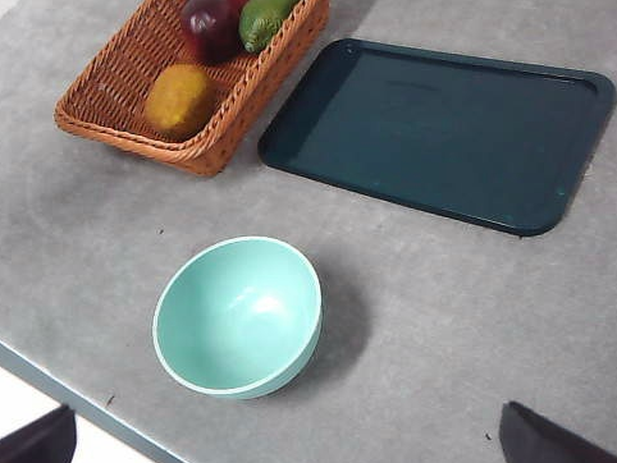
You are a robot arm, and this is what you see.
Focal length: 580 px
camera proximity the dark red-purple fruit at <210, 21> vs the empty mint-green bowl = empty mint-green bowl
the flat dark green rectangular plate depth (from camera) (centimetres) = 48.3
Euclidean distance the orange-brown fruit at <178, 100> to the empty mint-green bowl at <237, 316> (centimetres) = 21.5
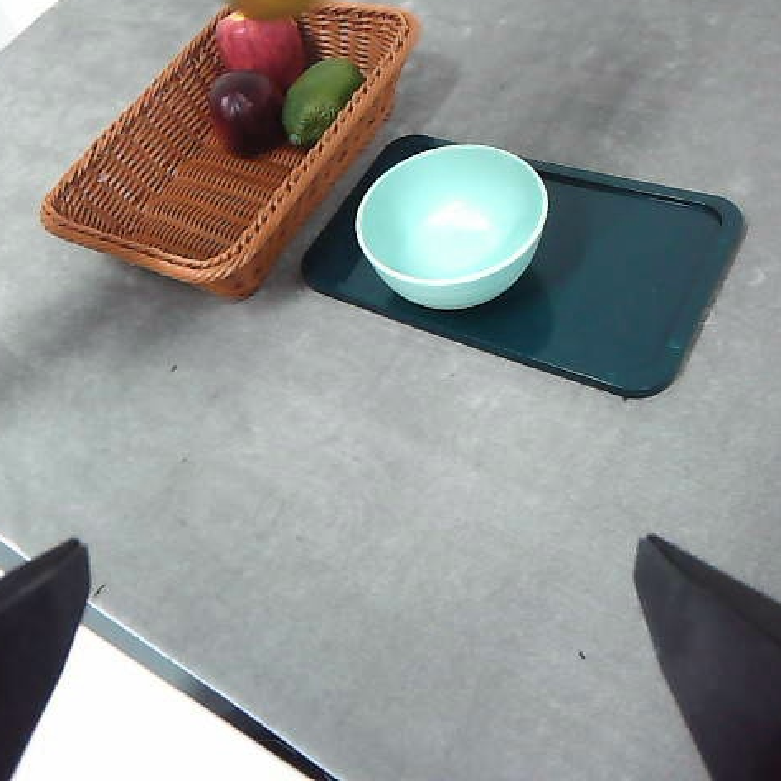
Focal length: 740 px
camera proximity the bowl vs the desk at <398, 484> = desk
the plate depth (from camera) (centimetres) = 46.4
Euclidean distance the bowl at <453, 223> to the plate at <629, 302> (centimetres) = 13.0
